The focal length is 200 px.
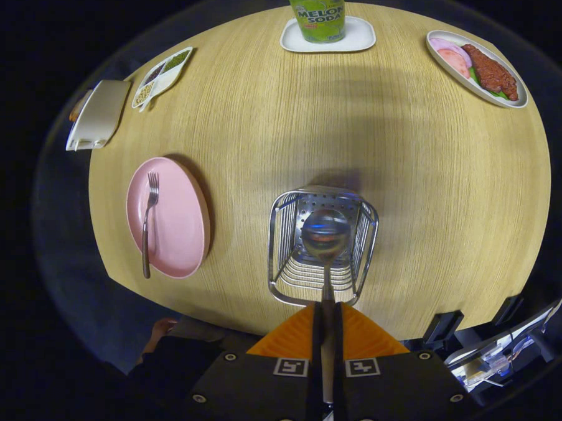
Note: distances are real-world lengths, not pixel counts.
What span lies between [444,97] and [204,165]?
0.346 metres

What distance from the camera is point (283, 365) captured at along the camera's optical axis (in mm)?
59

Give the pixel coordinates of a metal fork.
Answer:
(146, 242)

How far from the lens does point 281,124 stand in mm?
234

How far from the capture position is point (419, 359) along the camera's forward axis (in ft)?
0.151

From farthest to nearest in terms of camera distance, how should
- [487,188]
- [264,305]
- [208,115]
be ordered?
[264,305], [208,115], [487,188]

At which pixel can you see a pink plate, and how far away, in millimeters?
[182,221], 303 millimeters

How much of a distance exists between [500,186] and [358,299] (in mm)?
286

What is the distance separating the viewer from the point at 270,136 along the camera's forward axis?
24.1cm

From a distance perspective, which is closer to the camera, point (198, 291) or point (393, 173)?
point (393, 173)

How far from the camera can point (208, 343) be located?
0.967ft

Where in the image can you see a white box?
(97,112)

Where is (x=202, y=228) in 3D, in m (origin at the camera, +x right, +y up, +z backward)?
(-0.108, -0.026, -0.264)

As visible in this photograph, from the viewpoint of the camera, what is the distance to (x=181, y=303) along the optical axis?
14.97 inches

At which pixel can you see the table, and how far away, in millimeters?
(424,196), 199 millimeters

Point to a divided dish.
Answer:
(161, 74)

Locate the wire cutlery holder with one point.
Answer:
[281,240]

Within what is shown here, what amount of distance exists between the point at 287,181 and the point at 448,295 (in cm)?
30.8

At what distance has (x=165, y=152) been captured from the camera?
0.297m

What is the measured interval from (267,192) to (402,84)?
240 millimetres

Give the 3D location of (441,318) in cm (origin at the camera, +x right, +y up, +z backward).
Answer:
(24.4, -19.9, -20.4)

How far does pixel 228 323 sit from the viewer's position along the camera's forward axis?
1.129ft

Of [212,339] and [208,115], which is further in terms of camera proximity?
[212,339]
